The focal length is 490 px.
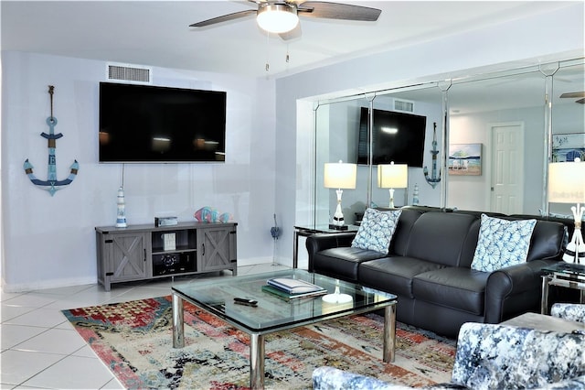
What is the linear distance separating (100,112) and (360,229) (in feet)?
9.89

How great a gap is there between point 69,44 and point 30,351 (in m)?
2.81

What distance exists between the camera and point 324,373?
5.26ft

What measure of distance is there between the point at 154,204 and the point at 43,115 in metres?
1.49

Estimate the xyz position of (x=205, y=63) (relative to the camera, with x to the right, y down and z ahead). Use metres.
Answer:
(-0.97, -1.46, 5.51)

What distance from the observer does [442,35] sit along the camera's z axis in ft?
14.0

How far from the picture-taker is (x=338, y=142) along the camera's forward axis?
593 cm

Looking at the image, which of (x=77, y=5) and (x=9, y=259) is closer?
(x=77, y=5)

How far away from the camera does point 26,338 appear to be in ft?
11.8

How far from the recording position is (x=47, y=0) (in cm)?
343

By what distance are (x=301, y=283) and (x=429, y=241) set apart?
152 centimetres

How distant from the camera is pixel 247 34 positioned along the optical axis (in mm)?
4352

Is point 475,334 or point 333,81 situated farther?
point 333,81

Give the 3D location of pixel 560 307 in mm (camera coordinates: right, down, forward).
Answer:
(1319, 551, 2432)

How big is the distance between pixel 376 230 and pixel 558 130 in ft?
5.68

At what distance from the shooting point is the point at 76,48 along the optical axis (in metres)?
4.83

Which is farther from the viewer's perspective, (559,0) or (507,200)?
(507,200)

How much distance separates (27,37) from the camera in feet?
14.4

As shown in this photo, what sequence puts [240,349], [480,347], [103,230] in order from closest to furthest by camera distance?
[480,347] → [240,349] → [103,230]

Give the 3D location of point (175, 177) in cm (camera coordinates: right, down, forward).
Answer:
(-140, -21, 589)

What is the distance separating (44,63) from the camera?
507 cm

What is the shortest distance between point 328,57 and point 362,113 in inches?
30.1

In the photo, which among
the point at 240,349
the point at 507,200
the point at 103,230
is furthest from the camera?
the point at 103,230
